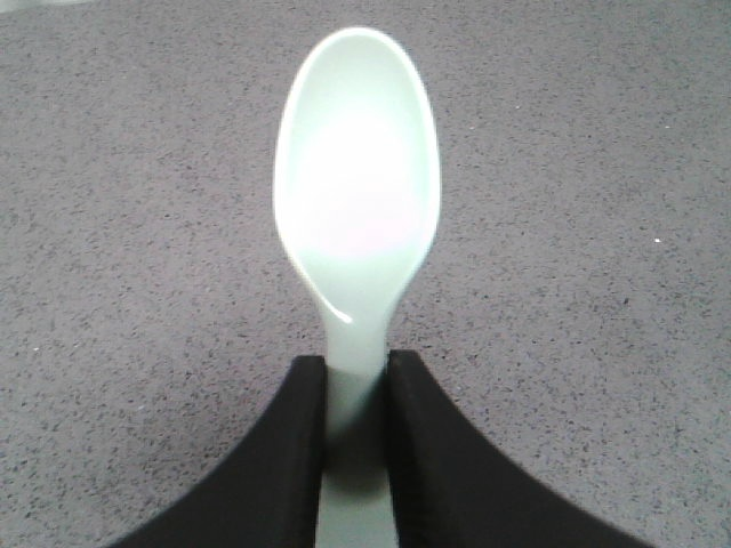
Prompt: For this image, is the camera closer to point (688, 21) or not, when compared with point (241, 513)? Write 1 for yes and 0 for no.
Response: 0

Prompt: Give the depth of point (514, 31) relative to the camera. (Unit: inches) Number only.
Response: 21.8

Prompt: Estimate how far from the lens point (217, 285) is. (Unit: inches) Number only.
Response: 16.1

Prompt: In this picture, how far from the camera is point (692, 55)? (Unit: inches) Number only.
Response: 21.9

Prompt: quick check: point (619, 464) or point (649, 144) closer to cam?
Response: point (619, 464)

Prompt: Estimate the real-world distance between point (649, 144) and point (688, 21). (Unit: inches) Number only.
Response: 7.1

